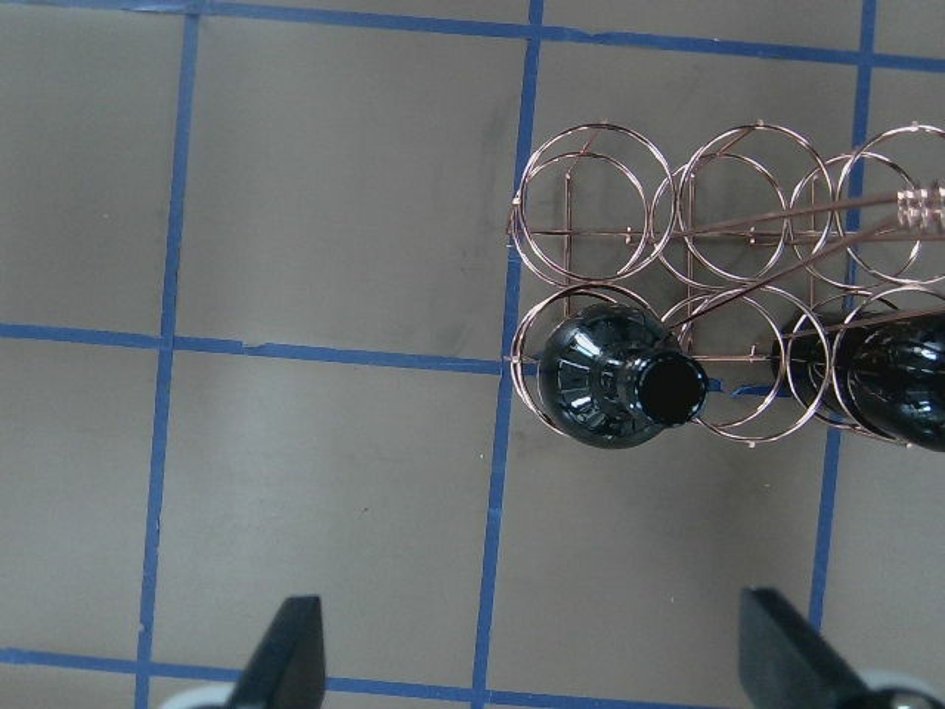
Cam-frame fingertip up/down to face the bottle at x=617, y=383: Up.
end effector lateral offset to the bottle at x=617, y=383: 4.3 cm to the right.
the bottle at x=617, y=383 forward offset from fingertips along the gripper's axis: 11.1 cm.
